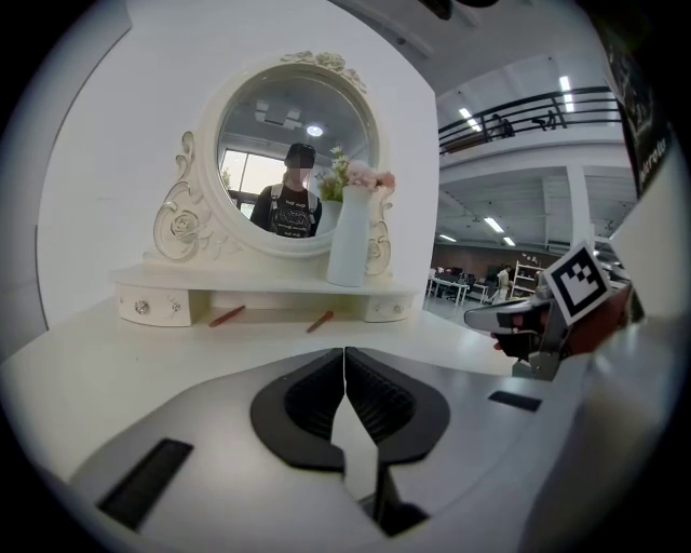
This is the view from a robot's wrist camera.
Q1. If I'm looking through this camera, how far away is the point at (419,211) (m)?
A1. 0.610 m

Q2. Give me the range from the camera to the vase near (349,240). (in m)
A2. 0.359 m

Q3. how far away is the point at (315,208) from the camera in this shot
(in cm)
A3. 44.2 cm

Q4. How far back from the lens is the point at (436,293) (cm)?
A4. 505.6 cm

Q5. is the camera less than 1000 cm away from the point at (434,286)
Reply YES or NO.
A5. YES

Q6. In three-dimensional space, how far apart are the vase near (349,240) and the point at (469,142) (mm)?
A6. 3539 mm

